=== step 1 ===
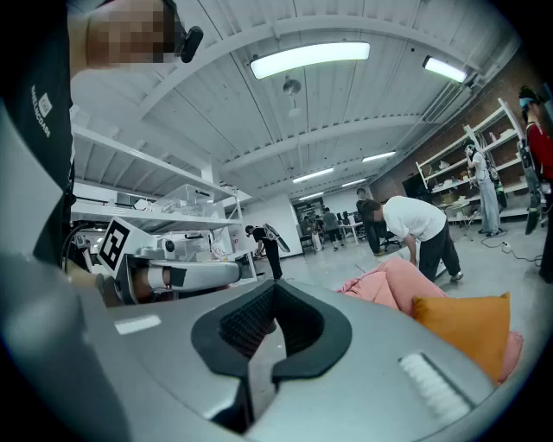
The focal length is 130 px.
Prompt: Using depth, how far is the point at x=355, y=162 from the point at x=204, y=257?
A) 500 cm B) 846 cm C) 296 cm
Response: A)

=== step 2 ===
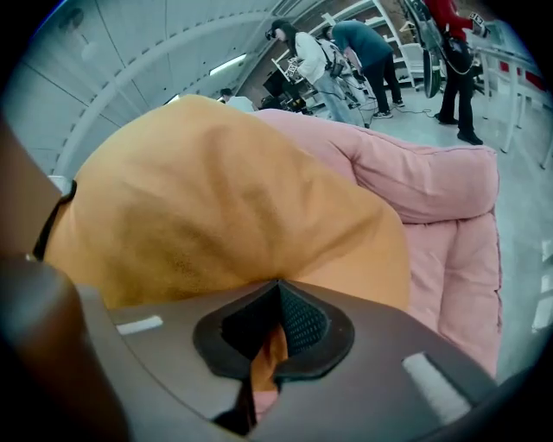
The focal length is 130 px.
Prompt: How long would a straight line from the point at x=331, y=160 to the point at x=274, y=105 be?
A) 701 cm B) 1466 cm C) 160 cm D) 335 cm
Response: D)

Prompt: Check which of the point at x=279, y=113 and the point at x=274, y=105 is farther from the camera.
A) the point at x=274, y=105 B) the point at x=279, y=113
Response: A)

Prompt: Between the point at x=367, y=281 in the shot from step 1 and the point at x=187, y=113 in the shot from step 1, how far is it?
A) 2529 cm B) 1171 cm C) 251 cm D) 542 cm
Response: C)

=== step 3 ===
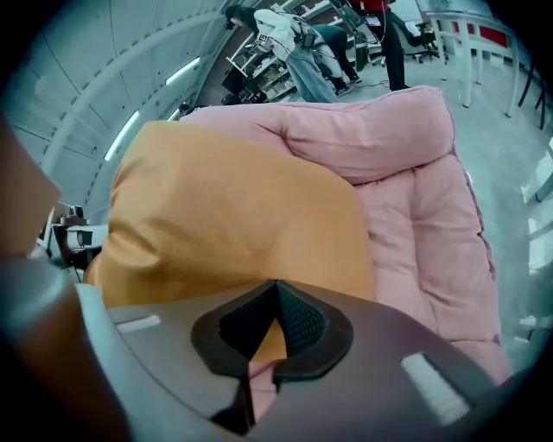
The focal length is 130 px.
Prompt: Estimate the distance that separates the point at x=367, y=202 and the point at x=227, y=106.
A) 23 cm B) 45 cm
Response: B)

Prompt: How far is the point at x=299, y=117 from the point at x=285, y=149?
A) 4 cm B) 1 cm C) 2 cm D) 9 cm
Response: D)

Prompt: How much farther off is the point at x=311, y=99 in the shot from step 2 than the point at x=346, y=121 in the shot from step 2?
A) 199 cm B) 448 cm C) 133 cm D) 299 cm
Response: A)

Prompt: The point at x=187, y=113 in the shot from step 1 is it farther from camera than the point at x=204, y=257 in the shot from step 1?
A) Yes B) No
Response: A)

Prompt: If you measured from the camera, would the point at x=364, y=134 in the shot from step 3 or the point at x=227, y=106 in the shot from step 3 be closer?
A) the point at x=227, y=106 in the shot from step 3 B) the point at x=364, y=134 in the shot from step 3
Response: B)

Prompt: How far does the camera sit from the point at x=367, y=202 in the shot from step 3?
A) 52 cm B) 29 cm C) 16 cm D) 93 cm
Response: B)

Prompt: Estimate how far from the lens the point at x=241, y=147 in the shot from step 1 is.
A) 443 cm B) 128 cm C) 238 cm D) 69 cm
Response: C)

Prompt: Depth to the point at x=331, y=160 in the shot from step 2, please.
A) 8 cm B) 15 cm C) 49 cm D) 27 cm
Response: D)

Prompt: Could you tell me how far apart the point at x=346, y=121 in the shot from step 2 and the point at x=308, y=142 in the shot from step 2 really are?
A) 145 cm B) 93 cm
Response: A)

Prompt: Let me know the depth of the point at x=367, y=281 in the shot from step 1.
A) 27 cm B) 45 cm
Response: B)

